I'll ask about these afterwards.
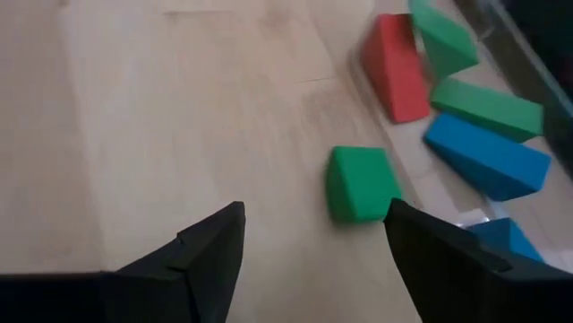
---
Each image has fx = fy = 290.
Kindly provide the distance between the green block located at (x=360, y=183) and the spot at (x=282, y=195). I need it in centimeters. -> 3.7 centimeters.
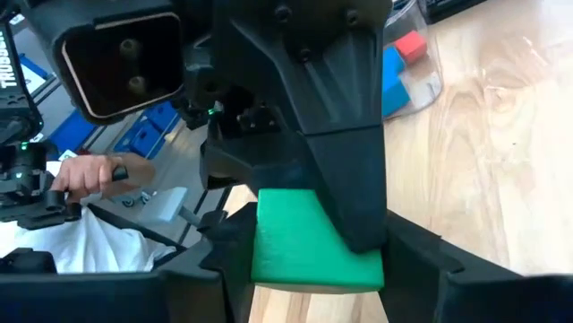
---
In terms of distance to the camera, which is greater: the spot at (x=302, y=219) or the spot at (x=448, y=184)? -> The spot at (x=448, y=184).
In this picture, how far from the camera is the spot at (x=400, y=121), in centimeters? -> 30.6 centimeters.
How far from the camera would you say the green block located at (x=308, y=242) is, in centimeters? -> 8.7 centimeters.
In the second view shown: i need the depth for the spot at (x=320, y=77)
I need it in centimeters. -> 9.4 centimeters.
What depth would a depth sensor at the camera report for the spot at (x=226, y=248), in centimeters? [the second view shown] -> 6.8 centimeters.
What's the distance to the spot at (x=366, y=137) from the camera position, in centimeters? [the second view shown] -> 8.9 centimeters.
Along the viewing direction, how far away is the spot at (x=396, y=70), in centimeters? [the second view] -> 33.1 centimeters.
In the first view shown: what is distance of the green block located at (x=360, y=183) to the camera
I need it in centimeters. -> 13.5 centimeters.
